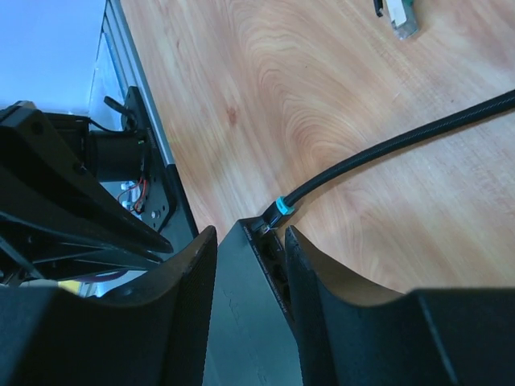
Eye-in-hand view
L/R offset to the loose grey connector located at (400,16) from the tips (centimetres)? -> right by 6.2 centimetres
Horizontal alignment with the plug located at (275,212) requires moving which way, left or right? -> right
remaining gripper advance to the plug located at (275,212) (centimetres)? -> 3.6 centimetres
